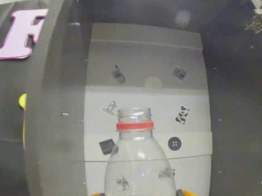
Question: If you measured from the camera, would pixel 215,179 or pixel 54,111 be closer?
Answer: pixel 54,111

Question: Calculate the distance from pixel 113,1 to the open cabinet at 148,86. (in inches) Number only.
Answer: 11.0

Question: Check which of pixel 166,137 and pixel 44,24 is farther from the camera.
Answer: pixel 166,137

